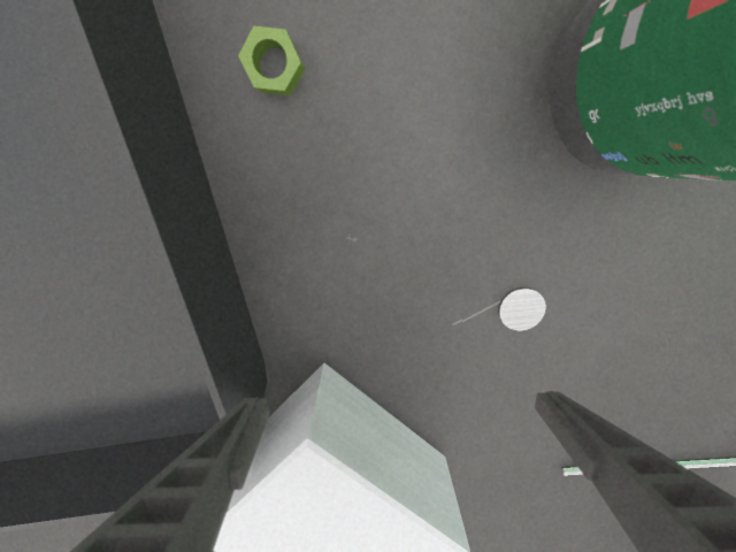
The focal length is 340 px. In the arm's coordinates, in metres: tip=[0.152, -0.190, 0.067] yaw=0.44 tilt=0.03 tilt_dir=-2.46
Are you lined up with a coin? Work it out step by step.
Coin: at (521, 308)
Where the gripper would land: (388, 307)
Offset right in the picture ≈ 0.052 m
Offset up in the picture ≈ 0.000 m
Picture right, in the arm's axes = (cos(yaw), sin(yaw)) = (cos(0.44), sin(0.44)) = (0.905, 0.426)
Picture up, in the arm's axes = (-sin(yaw), cos(yaw)) = (-0.426, 0.905)
Move = offset right × picture right + offset up × picture up = 0.052 × (0.905, 0.426) + 0.000 × (-0.426, 0.905) = (0.047, 0.022) m
Goal = tip + move = (0.152, -0.190) + (0.047, 0.022) = (0.199, -0.168) m
Distance to move = √(0.047² + 0.022²) = 0.052 m
Lined up (within 0.02 m)? 0.052 ≥ 0.02, so no
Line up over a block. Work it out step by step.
Block: at (342, 481)
Where the gripper would land: (388, 307)
Offset right in the picture ≈ -0.017 m
Offset up in the picture ≈ -0.040 m
Picture right, in the arm's axes = (cos(yaw), sin(yaw)) = (cos(0.44), sin(0.44)) = (0.905, 0.426)
Picture up, in the arm's axes = (-sin(yaw), cos(yaw)) = (-0.426, 0.905)
Move = offset right × picture right + offset up × picture up = -0.017 × (0.905, 0.426) + (-0.040) × (-0.426, 0.905) = (0.002, -0.043) m
Goal = tip + move = (0.152, -0.190) + (0.002, -0.043) = (0.154, -0.233) m
Distance to move = √(0.002² + (-0.043)²) = 0.043 m
Lined up already (within 0.02 m)? 0.043 ≥ 0.02, so no
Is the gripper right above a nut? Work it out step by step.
Nut: at (257, 52)
Where the gripper would land: (388, 307)
Offset right in the picture ≈ -0.042 m
Offset up in the picture ≈ 0.087 m
Picture right, in the arm's axes = (cos(yaw), sin(yaw)) = (cos(0.44), sin(0.44)) = (0.905, 0.426)
Picture up, in the arm's axes = (-sin(yaw), cos(yaw)) = (-0.426, 0.905)
Move = offset right × picture right + offset up × picture up = -0.042 × (0.905, 0.426) + 0.087 × (-0.426, 0.905) = (-0.075, 0.061) m
Goal = tip + move = (0.152, -0.190) + (-0.075, 0.061) = (0.077, -0.129) m
Distance to move = √((-0.075)² + 0.061²) = 0.097 m
Lined up (within 0.02 m)? 0.097 ≥ 0.02, so no
